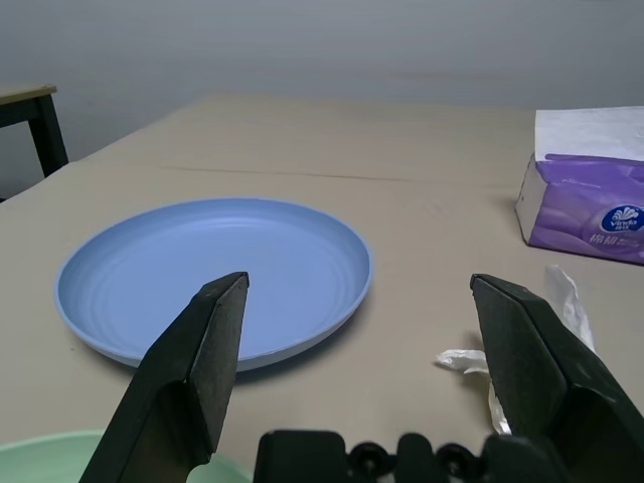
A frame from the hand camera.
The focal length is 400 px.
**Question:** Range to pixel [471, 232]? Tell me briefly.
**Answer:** Looking through the camera, pixel [471, 232] is about 13.9 inches away.

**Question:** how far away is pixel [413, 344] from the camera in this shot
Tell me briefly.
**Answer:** The estimated depth of pixel [413, 344] from the camera is 8.8 inches.

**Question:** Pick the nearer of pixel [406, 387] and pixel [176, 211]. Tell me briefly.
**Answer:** Between pixel [406, 387] and pixel [176, 211], the one closer to the camera is pixel [406, 387].

